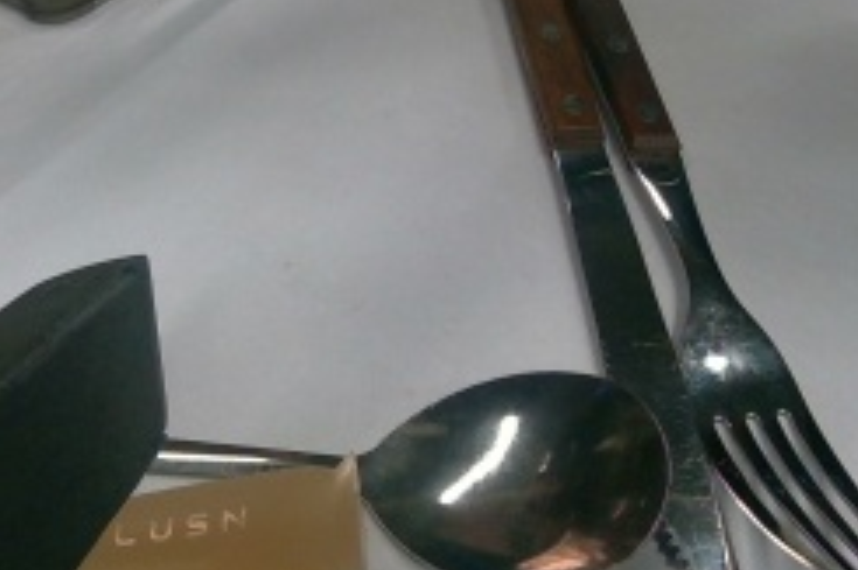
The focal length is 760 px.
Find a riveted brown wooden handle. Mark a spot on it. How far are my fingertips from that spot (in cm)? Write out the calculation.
Where the fingertips would meet: pixel (523, 281), depth ≈ 11.4 cm
Riveted brown wooden handle: pixel (544, 33), depth ≈ 20.1 cm
Ahead = object depth − fingertip depth = 20.1 − 11.4 = 8.7 cm
Right of the fingertips ≈ 1.3 cm
Down from the fingertips ≈ -6.0 cm
Straight-line distance = √(ahead² + right² + down²) = √(8.7² + 1.3² + (-6.0)²) = 10.6 cm
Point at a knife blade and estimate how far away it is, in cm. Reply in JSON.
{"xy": [635, 344], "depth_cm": 14.9}
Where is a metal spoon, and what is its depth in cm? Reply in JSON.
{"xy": [516, 480], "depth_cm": 12.4}
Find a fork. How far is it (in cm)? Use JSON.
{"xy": [772, 452], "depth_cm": 13.7}
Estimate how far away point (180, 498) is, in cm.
11.7
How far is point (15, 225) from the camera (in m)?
0.16
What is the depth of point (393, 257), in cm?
16.5
